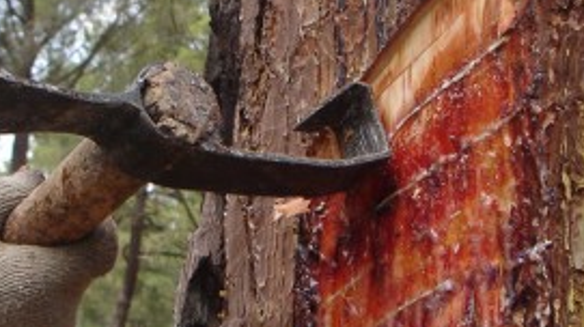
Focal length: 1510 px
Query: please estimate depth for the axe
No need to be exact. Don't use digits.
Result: Seventy-one centimetres.
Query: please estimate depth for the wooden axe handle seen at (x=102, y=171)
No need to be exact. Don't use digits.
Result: Seventy-five centimetres.
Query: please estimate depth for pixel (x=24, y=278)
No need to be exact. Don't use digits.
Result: Eighty-four centimetres.
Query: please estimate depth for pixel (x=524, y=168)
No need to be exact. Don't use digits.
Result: Sixty-eight centimetres.
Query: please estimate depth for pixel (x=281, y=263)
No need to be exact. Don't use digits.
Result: Eighty-three centimetres.
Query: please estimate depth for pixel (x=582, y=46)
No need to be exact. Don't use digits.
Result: Sixty-seven centimetres.
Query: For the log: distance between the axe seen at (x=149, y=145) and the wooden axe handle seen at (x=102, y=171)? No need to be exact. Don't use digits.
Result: Five centimetres.
